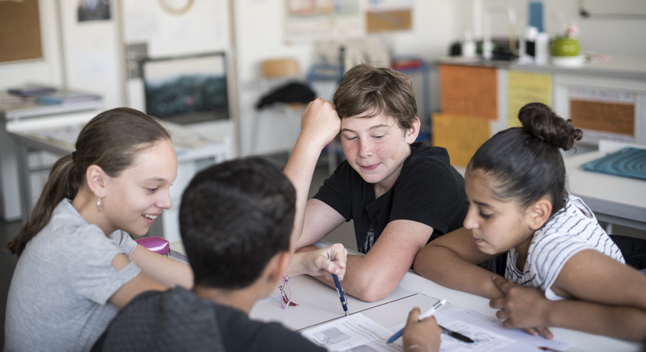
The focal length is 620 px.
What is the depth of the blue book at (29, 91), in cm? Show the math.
Edge pixels: (6, 90), (57, 90)
Actual span across the view ≈ 32.2 cm
Apparent span = 57 − 6 = 51 px
Depth = focal length × actual span ÷ apparent span = 620 × 32.2 ÷ 51 = 391.5 cm
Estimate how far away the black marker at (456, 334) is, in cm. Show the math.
Edge pixels: (439, 327), (473, 342)
Actual span across the view ≈ 6.9 cm
Apparent span = √((473 − 439)² + (342 − 327)²) = 37 px
Depth = focal length × actual span ÷ apparent span = 620 × 6.9 ÷ 37 = 115.6 cm
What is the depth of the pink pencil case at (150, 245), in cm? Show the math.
Edge pixels: (135, 239), (169, 253)
Actual span across the view ≈ 9.7 cm
Apparent span = √((169 − 135)² + (253 − 239)²) = 37 px
Depth = focal length × actual span ÷ apparent span = 620 × 9.7 ÷ 37 = 162.5 cm
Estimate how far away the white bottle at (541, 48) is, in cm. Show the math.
Edge pixels: (542, 32), (541, 64)
Actual span across the view ≈ 23.0 cm
Apparent span = √((542 − 541)² + (64 − 32)²) = 32 px
Depth = focal length × actual span ÷ apparent span = 620 × 23.0 ÷ 32 = 445.6 cm
